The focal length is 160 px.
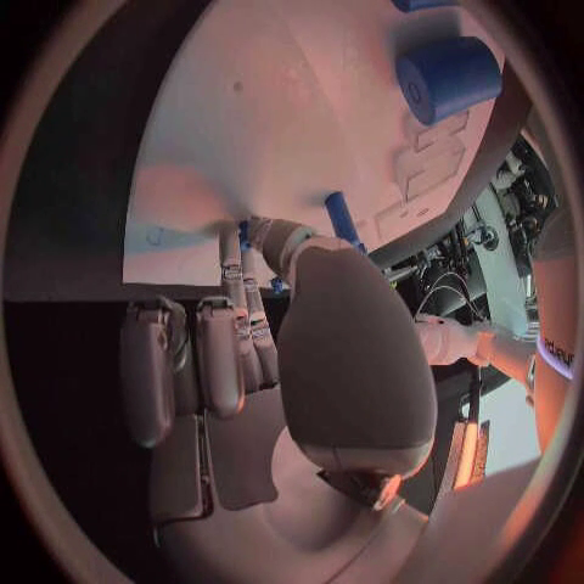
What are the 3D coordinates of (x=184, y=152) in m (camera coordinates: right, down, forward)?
(-0.056, -0.060, 0.065)

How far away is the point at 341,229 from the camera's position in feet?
0.375

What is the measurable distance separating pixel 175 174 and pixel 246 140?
0.045 metres

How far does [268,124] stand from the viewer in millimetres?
69

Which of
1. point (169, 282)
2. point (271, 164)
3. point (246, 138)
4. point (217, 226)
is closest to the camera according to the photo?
point (246, 138)

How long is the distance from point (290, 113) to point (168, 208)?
3.66 inches

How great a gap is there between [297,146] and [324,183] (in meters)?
0.042

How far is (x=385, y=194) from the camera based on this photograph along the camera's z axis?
5.96 inches

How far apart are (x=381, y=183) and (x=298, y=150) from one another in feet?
0.325

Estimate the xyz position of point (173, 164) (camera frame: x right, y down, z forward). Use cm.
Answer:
(-6.4, -5.7, 6.7)

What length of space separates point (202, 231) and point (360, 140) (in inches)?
5.42

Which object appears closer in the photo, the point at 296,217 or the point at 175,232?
the point at 175,232

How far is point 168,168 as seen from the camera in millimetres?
68

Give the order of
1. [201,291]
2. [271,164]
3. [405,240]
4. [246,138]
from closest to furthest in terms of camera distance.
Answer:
[246,138] < [271,164] < [201,291] < [405,240]

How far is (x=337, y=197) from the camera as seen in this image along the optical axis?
4.64 inches

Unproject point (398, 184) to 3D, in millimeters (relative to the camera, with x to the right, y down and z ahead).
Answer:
(113, -88, 130)

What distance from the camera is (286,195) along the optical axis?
123 millimetres

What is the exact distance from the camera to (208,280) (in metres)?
0.214

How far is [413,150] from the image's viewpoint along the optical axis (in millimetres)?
89

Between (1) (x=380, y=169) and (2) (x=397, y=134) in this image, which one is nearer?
(2) (x=397, y=134)

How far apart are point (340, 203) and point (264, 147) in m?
0.066

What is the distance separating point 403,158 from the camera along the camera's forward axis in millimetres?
103

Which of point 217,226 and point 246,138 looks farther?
point 217,226
